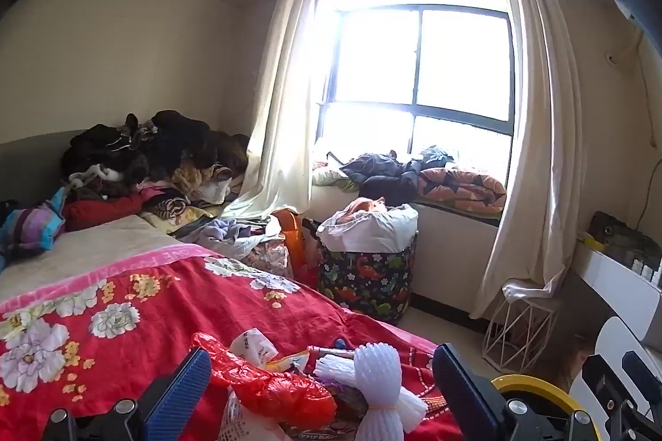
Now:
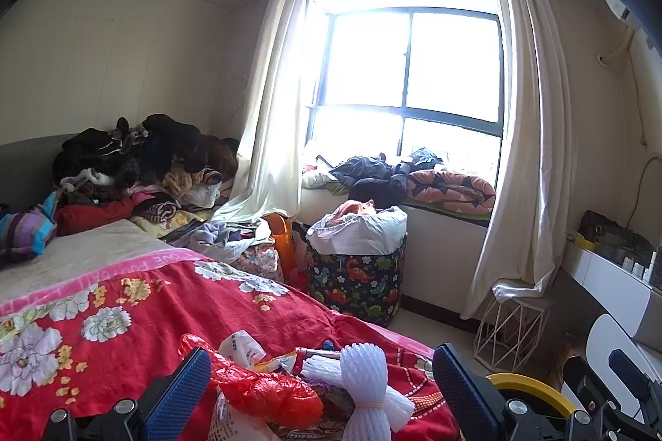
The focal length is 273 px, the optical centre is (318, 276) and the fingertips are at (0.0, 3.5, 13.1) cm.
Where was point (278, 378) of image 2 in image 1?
[291, 378]
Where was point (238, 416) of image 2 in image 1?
[250, 416]
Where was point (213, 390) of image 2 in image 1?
[224, 390]
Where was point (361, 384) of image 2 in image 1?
[375, 385]
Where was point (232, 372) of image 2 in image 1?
[245, 372]
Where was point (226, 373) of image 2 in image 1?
[239, 373]
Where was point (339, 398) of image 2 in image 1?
[351, 399]
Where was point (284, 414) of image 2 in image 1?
[297, 415]
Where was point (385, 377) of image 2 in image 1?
[399, 377]
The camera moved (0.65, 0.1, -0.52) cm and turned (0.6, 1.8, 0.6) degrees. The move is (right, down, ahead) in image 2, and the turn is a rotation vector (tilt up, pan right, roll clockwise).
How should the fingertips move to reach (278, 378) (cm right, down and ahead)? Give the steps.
Same point in image 1: (291, 378)
Lens distortion: small
Corrected for the turn = (291, 378) rotated by (-0.6, -1.8, -0.6) degrees = (283, 382)
Disparity in x = 283 - 278 = 5 px, too small to triangulate
Depth ≈ 24.7 cm
Right of the camera ≈ -3.8 cm
Down from the camera ≈ 9.8 cm
From the fingertips = (right, down, depth) - fingertips = (-3.8, 9.8, 24.7) - (0.0, 3.5, 13.1) = (-3.8, 6.3, 11.6) cm
Between the fingers? no
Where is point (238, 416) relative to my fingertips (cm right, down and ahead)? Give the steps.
Same point in image 1: (250, 416)
Lens distortion: too large to triangulate
Depth ≈ 21.4 cm
Right of the camera ≈ -7.1 cm
Down from the camera ≈ 12.5 cm
From the fingertips = (right, down, depth) - fingertips = (-7.1, 12.5, 21.4) - (0.0, 3.5, 13.1) = (-7.1, 9.0, 8.3) cm
Between the fingers? no
